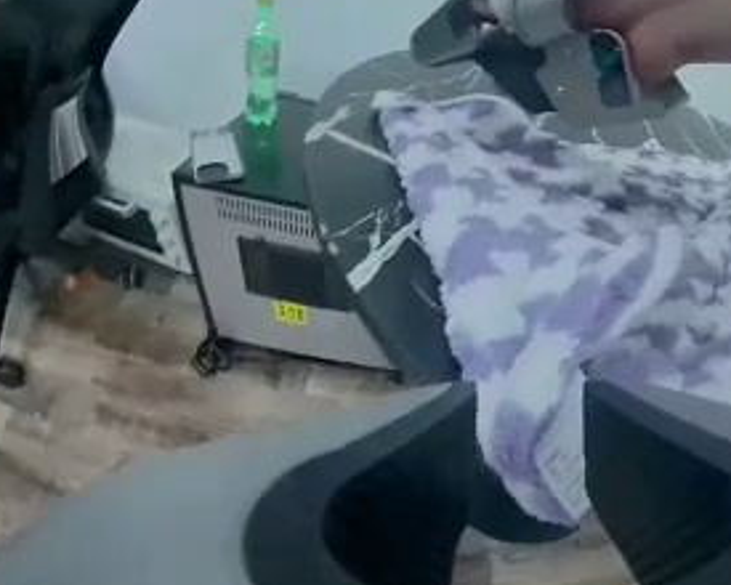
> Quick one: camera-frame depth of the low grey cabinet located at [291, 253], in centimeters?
70.2 cm
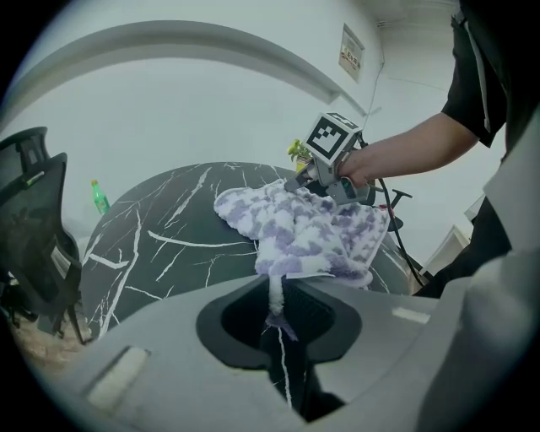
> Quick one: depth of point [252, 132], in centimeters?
83.7 cm
